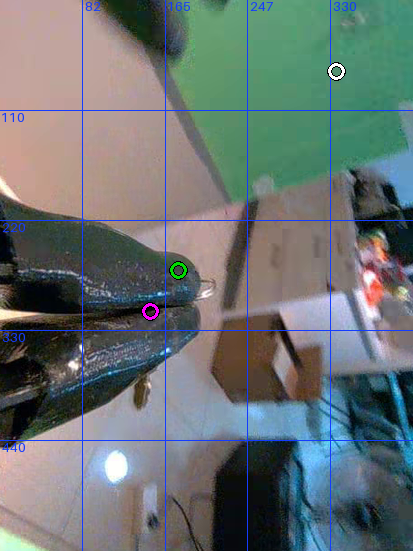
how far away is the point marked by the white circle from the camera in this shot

roughly 0.587 m

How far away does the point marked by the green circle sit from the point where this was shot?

roughly 0.080 m

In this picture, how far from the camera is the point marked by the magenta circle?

roughly 0.076 m

